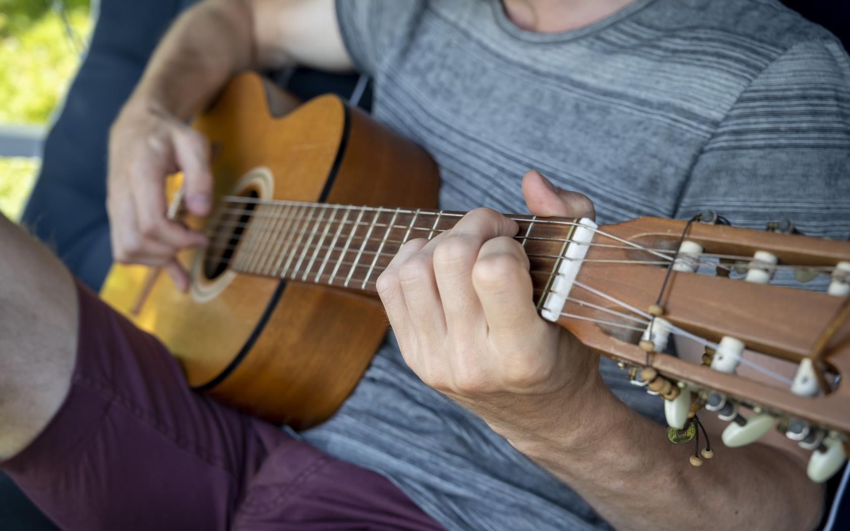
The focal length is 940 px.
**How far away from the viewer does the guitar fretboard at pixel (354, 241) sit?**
Maybe 78.7 cm.

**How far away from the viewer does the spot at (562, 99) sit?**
Maybe 90.9 cm.

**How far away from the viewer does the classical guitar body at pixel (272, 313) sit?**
Maybe 90.8 cm.

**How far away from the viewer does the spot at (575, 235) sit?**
Maybe 59.8 cm.

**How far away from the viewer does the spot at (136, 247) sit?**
Maybe 105.1 cm.

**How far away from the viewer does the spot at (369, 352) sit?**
Maybe 97.6 cm.

